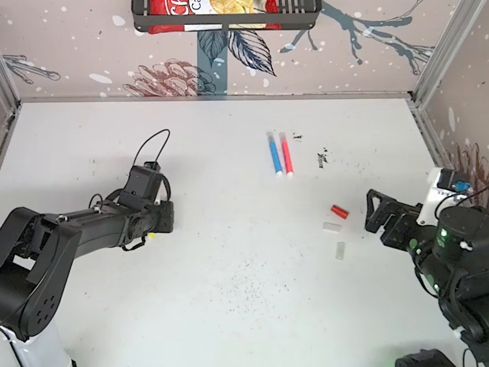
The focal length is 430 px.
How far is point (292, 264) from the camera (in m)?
0.924
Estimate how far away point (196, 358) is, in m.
0.810
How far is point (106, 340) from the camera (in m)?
0.821
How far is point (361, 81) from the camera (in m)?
1.227
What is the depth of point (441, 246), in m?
0.546
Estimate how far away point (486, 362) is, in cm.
49.6
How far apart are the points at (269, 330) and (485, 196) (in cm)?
60.4
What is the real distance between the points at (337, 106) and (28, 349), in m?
1.028
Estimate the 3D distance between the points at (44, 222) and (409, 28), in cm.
99.9
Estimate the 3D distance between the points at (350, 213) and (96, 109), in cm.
74.5
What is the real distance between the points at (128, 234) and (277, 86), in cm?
71.6
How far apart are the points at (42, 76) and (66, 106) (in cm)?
10.8
